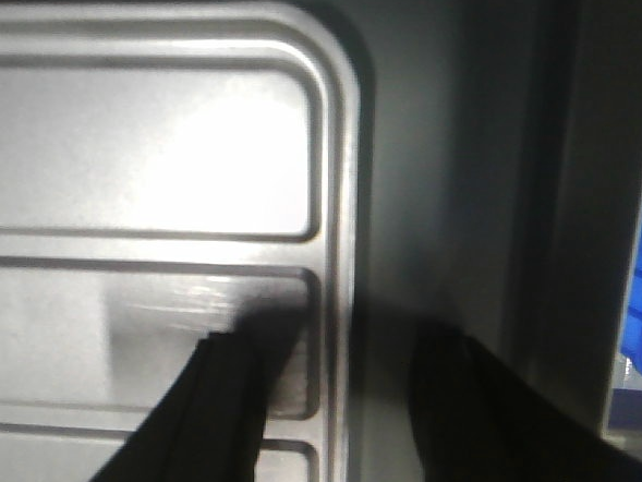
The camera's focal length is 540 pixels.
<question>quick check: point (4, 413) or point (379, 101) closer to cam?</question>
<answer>Point (379, 101).</answer>
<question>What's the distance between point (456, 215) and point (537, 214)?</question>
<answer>Around 1.7 cm.</answer>
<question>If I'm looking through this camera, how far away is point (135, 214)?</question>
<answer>Around 11.9 cm.</answer>
